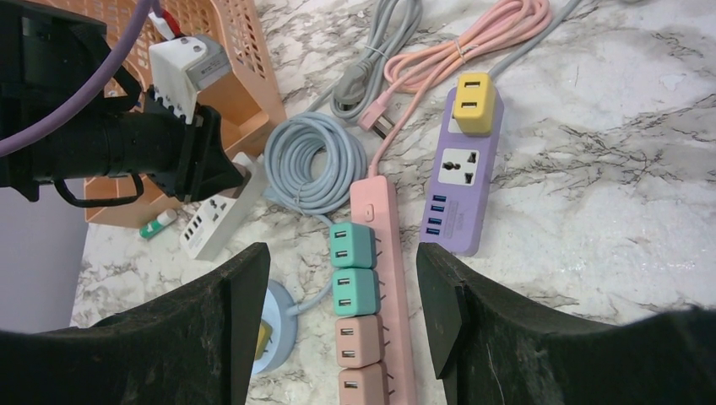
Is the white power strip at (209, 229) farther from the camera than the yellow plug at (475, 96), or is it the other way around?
The white power strip
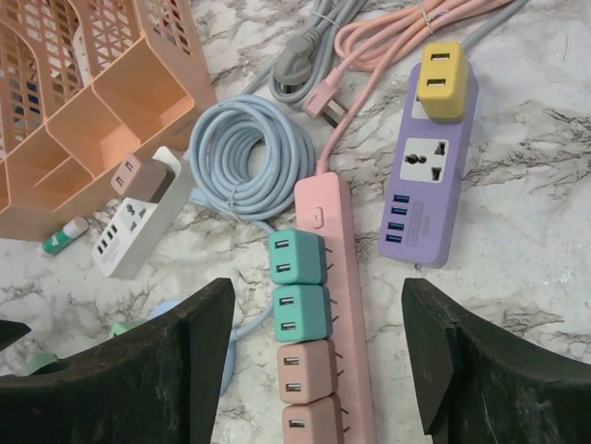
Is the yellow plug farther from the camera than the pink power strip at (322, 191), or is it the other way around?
The pink power strip
